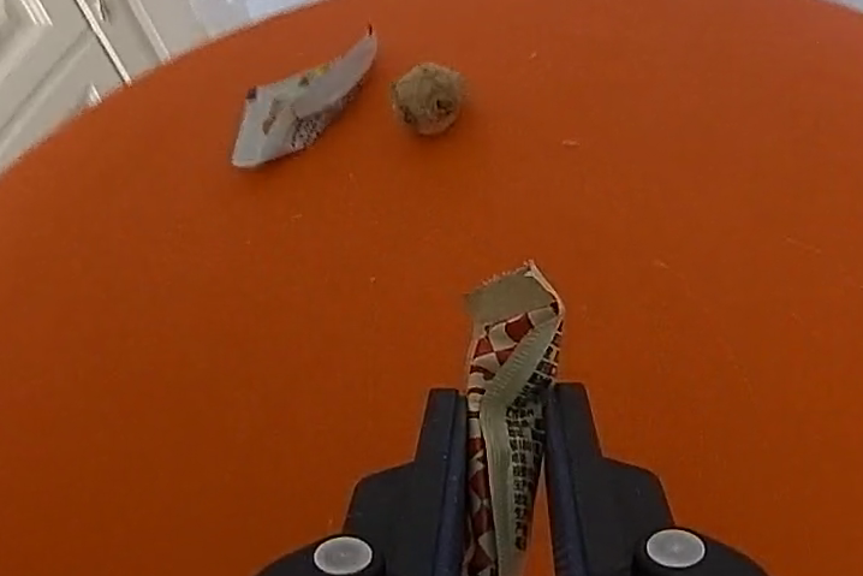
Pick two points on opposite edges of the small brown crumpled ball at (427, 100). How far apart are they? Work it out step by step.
Real size ≈ 2.6 cm
Endpoints: (401, 119), (462, 76)
Size in the image = √((462 − 401)² + (119 − 76)²) = 75 px
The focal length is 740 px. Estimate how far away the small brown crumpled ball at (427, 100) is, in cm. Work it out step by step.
Distance = focal length × real size ÷ size in the image = 740 × 2.6 ÷ 75 = 25.7 cm
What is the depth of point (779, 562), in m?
0.138
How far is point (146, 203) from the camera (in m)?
0.267
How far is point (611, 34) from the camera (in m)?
0.274
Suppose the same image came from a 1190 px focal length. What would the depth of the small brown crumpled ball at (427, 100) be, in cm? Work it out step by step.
Distance = focal length × real size ÷ size in the image = 1190 × 2.6 ÷ 75 = 41.3 cm
